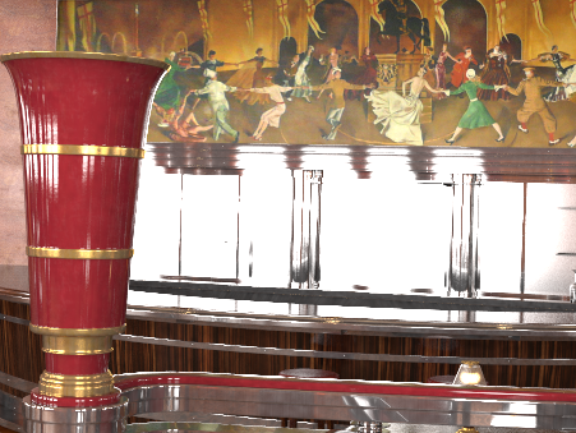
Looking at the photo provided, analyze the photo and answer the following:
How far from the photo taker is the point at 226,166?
33.3 feet

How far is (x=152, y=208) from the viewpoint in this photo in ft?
34.8

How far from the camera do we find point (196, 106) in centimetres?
1025

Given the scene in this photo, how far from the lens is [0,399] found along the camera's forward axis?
28.6ft

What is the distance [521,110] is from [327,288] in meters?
2.24

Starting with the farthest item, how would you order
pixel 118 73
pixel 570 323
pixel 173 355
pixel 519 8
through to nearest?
pixel 519 8, pixel 173 355, pixel 570 323, pixel 118 73

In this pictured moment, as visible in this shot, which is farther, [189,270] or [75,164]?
[189,270]

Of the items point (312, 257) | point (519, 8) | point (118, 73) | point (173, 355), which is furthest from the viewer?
point (312, 257)

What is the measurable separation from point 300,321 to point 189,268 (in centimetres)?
401

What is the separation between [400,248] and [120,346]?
328 centimetres

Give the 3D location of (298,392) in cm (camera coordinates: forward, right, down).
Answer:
(281, 3, 44)

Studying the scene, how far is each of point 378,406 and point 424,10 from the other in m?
7.24

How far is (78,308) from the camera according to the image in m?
2.50

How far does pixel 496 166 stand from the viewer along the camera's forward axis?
942 cm

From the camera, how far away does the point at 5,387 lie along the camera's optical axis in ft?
27.9

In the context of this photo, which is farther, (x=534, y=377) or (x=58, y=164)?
(x=534, y=377)

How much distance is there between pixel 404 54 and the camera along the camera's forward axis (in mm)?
9670

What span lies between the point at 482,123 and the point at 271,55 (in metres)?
1.97

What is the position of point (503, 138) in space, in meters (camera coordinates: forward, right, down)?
(9.42, 1.80, -0.65)

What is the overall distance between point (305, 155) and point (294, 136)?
208 mm

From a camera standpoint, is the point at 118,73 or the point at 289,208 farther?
the point at 289,208

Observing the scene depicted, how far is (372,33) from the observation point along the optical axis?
32.0 ft

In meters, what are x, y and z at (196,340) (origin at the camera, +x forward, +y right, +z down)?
(7.11, -0.58, 0.78)
